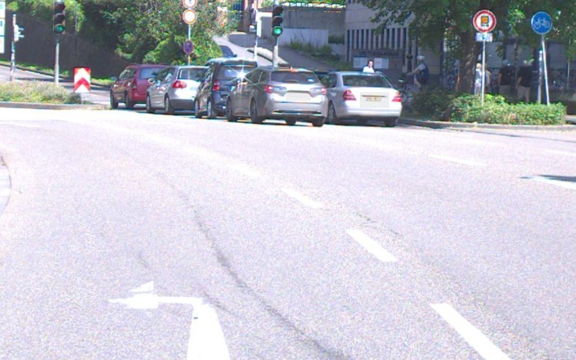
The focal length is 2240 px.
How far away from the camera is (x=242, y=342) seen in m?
12.2

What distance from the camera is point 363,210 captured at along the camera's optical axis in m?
22.5

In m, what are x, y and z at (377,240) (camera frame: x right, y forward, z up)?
(0.76, 18.83, -0.51)

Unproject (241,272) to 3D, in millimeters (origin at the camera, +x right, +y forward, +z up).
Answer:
(-334, 16223, -662)

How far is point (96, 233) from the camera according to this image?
19.5m

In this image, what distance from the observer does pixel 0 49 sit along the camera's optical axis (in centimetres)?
7694

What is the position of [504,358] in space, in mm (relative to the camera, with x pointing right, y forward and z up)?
(1119, 11625, -914)

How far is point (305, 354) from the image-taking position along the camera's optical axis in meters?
11.8

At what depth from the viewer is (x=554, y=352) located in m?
11.6

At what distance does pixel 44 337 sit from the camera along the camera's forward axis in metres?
12.4

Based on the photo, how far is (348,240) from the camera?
1888 cm

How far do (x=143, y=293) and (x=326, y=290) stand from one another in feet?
4.07

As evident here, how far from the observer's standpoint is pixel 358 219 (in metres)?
21.2
